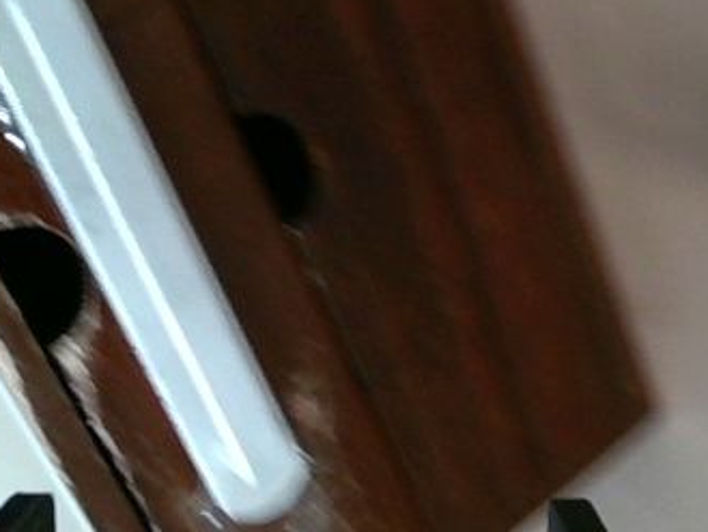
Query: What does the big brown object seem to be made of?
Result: It seems to be made of wood.
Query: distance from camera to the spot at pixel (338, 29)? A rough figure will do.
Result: 271 millimetres
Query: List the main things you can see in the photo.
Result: brown wooden object, pale rounded bar, gripper tips
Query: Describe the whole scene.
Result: A close, slightly blurry view shows a dark reddish-brown object with round dark holes, lying at an angle on a pale surface. A glossy whitish bar with a rounded end runs diagonally across its left side. Two dark gripper tips show at the bottom edge.
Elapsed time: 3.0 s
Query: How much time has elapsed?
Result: 3.0 s
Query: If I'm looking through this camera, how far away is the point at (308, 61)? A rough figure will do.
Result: 268 millimetres
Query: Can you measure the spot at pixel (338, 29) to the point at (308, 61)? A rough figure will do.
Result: 16 millimetres
